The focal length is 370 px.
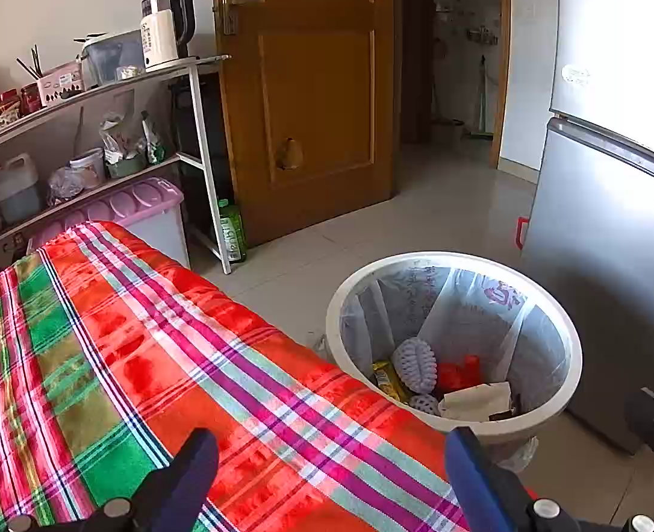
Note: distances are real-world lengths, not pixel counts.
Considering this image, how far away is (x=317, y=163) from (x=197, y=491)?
1425mm

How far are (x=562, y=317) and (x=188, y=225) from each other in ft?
4.682

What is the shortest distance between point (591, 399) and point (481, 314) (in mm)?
516

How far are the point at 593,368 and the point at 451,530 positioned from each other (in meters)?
0.715

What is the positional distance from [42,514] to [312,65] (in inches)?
55.39

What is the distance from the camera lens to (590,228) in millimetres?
564

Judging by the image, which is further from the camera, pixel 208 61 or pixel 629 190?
pixel 208 61

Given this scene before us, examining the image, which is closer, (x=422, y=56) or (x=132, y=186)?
(x=132, y=186)

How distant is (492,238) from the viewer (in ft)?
4.855

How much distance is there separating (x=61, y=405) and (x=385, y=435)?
0.699ft

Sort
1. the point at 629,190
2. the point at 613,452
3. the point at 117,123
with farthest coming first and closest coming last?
the point at 117,123 > the point at 613,452 > the point at 629,190

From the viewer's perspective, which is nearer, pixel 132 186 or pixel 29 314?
pixel 29 314

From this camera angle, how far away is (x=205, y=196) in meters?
1.247

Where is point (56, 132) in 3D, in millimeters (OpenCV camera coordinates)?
(-964, -542, 1026)

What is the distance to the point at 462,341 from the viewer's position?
42.8 centimetres

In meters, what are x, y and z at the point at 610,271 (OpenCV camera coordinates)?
(0.526, -0.017, 0.547)

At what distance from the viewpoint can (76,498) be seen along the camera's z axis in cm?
13.7

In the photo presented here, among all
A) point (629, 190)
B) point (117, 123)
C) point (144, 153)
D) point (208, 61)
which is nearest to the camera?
point (629, 190)

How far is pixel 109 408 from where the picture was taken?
19.1 cm

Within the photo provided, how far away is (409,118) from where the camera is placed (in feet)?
8.899

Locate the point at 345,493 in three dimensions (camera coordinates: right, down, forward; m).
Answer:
(0.009, 0.103, 0.147)

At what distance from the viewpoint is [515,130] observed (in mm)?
2161

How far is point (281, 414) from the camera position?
18.8 centimetres
